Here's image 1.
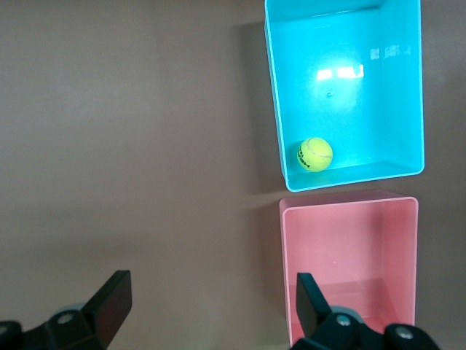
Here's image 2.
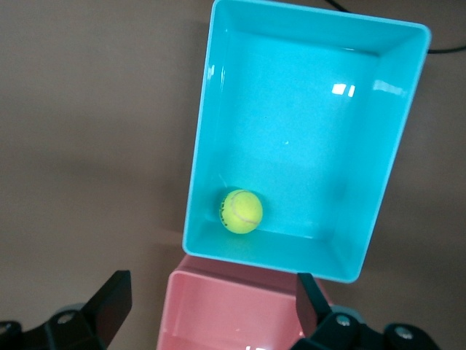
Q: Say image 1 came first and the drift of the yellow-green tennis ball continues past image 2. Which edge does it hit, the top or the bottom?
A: the bottom
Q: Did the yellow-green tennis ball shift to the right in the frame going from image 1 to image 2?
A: no
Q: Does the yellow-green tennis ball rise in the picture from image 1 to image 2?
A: no
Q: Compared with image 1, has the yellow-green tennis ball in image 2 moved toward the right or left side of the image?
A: left
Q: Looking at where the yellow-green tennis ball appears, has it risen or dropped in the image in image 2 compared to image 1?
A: dropped
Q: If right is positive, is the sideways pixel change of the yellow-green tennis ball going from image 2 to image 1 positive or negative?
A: positive
